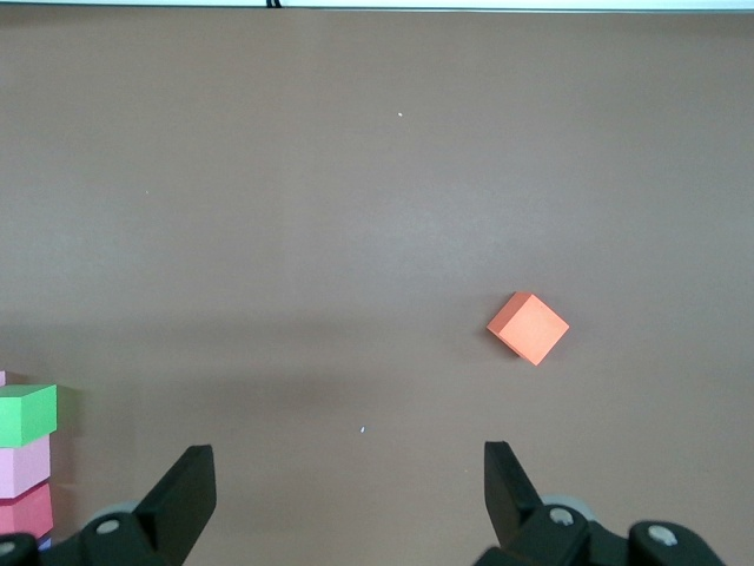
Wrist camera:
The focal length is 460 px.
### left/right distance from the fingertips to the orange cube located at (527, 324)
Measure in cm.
Right by 18.5 centimetres.

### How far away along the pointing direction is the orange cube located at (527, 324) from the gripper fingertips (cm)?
36.1 centimetres.

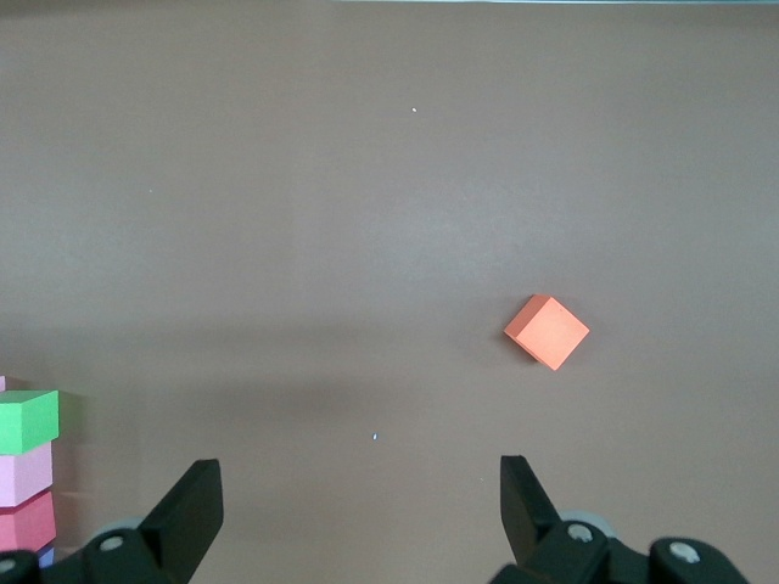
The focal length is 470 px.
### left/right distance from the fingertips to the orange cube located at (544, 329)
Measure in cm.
Right by 18.4 centimetres.

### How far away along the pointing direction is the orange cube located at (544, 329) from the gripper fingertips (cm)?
36.0 centimetres.

